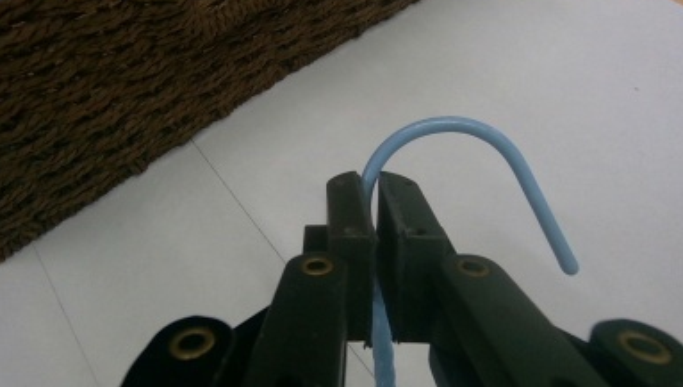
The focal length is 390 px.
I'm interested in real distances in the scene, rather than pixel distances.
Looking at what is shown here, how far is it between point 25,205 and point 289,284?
16.9 centimetres

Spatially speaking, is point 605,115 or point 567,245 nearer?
point 567,245

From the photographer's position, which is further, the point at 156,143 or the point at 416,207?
the point at 156,143

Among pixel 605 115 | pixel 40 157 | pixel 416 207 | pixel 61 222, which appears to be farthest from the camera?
pixel 605 115

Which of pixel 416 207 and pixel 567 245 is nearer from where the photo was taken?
pixel 416 207

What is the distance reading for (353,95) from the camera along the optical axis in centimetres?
22.4

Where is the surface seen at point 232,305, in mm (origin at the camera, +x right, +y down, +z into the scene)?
(-49, 51, 174)

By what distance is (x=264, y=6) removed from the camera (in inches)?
6.88

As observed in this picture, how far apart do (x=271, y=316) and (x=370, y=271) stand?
2.5 centimetres

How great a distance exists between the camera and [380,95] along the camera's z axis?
224mm

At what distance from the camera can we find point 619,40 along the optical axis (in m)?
0.24

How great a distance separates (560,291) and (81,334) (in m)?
0.21

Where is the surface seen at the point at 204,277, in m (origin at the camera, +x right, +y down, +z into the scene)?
(-0.064, 0.039, 0.180)

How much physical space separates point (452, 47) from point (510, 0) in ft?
0.20

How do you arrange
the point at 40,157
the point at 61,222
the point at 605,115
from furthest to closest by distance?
the point at 605,115 → the point at 61,222 → the point at 40,157

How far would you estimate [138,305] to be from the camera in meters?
0.17

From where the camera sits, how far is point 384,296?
0.09 metres

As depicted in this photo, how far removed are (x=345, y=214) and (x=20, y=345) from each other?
0.17 meters

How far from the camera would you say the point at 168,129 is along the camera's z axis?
0.20 meters

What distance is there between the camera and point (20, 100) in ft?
0.45

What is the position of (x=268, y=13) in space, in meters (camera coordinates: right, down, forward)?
(-0.036, -0.089, 0.189)

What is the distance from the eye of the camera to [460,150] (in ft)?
0.68

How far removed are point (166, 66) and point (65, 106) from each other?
0.04 meters
